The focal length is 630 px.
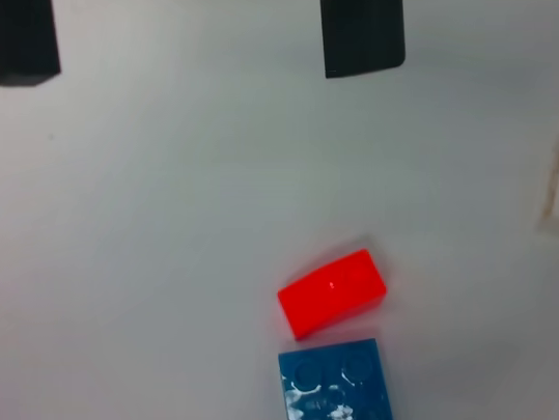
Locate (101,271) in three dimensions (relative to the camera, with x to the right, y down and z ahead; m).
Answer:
(-0.059, 0.020, 0.210)

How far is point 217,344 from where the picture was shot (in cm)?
20.1

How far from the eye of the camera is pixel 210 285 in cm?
20.8

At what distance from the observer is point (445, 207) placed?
0.214 metres

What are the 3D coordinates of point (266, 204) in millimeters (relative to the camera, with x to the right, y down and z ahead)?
(-5, -2, 217)

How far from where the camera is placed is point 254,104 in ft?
0.756

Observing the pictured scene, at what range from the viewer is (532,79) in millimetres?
230

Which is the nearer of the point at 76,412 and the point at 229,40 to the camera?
the point at 76,412

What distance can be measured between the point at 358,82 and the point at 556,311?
0.104 m

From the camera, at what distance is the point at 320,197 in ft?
0.713

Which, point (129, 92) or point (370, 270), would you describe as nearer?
point (370, 270)

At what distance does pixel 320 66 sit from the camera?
0.235 m

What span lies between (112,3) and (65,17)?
1.8cm

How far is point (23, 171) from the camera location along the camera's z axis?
224 mm

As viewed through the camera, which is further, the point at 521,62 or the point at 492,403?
the point at 521,62

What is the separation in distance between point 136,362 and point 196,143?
78 millimetres

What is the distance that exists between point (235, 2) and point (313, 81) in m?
0.046
